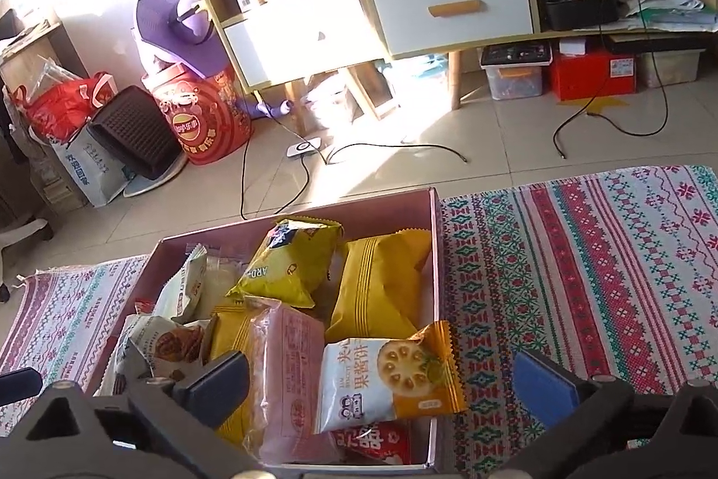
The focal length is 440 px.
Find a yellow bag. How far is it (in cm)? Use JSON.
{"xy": [379, 295], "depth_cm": 24.1}
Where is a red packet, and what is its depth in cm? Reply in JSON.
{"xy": [385, 440], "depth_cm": 19.0}
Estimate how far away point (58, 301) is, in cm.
42.2
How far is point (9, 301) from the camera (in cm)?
113.1
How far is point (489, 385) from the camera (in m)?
0.24
